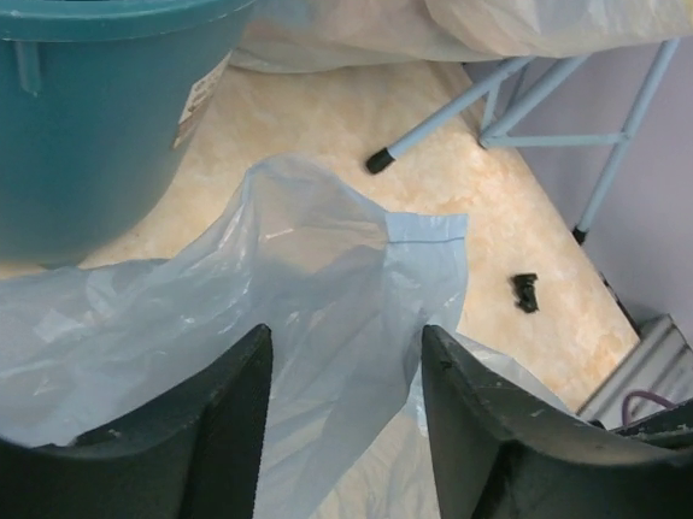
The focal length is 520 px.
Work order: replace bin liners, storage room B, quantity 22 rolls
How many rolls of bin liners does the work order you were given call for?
It calls for 22 rolls.
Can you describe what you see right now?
My two black gripper fingers are over a translucent plastic bag on a beige floor, with a teal tub, a light blue metal stand and a small black object nearby.
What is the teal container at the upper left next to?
It is next to a translucent plastic bag.
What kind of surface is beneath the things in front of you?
A beige, mottled floor
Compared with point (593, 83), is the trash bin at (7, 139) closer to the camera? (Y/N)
Y
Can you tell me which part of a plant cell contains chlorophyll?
The chloroplast
